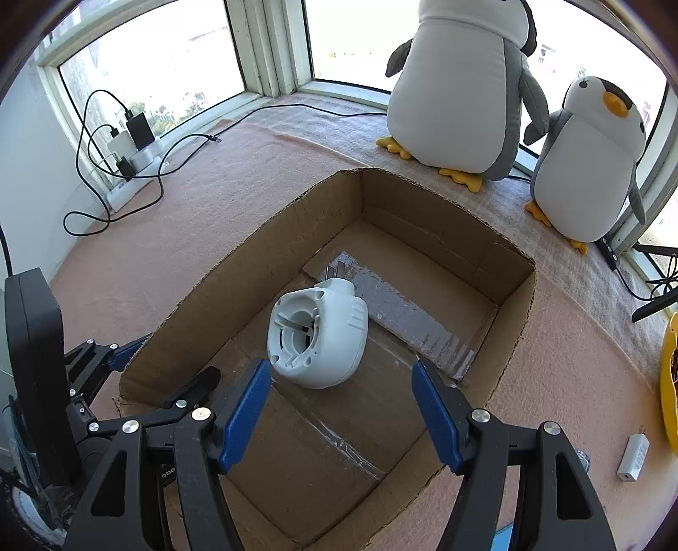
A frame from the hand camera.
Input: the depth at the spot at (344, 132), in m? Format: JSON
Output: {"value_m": 0.344}
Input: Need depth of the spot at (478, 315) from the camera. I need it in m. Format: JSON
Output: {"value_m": 0.188}
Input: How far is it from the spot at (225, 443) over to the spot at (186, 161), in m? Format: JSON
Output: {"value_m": 0.458}
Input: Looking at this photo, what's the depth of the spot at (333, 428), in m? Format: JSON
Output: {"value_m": 0.159}
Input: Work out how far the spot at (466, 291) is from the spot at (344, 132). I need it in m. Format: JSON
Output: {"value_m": 0.300}
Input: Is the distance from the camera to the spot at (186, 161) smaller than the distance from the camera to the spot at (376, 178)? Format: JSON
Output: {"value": false}
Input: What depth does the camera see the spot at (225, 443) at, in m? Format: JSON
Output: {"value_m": 0.063}
